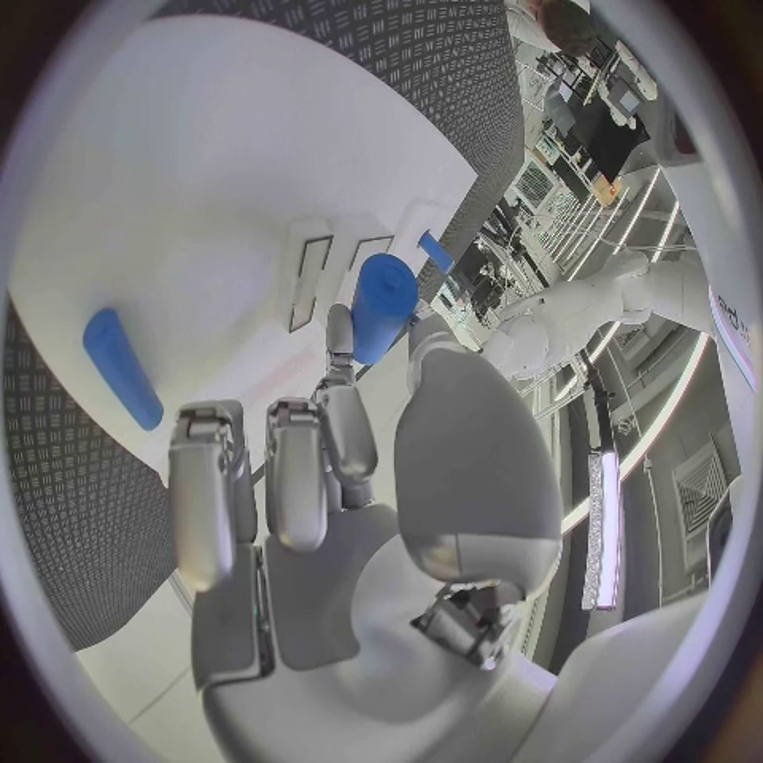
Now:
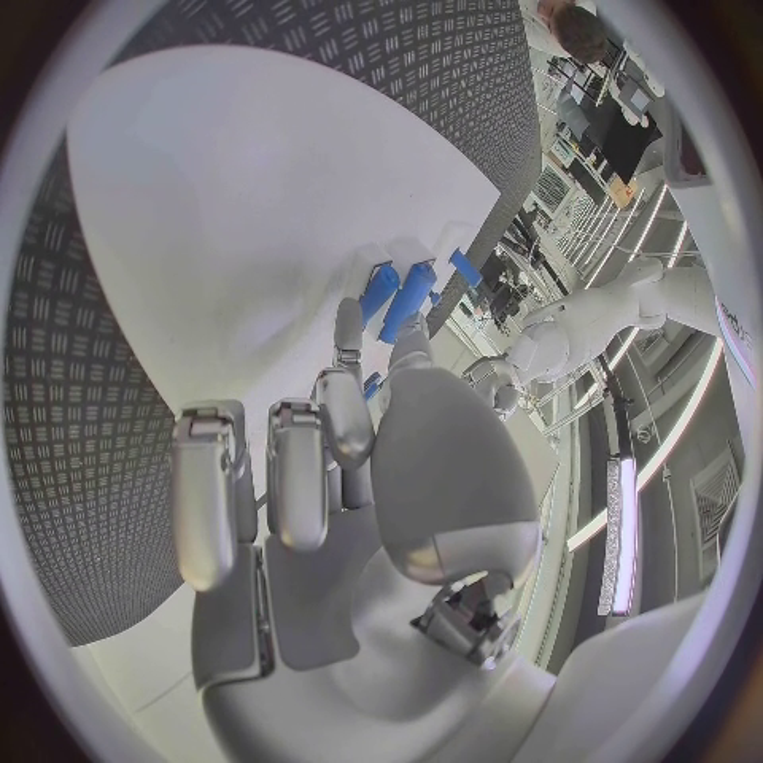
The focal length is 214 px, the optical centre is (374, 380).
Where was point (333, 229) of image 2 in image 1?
[252, 200]
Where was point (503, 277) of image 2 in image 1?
[484, 270]
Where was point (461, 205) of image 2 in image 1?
[429, 181]
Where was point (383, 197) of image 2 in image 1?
[319, 161]
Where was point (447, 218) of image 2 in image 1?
[412, 194]
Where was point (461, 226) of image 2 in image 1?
[431, 206]
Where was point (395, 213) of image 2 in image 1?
[338, 181]
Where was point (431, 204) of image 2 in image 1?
[388, 174]
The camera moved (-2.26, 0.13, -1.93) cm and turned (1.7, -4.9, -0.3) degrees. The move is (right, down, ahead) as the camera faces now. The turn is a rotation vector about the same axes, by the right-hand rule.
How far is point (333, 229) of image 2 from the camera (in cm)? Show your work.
Match in image 1: (252, 200)
Lens distortion: too large to triangulate
Estimated depth ≈ 9.0 cm
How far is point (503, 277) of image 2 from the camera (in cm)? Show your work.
Match in image 1: (484, 270)
Lens distortion: too large to triangulate
Estimated depth ≈ 160.5 cm
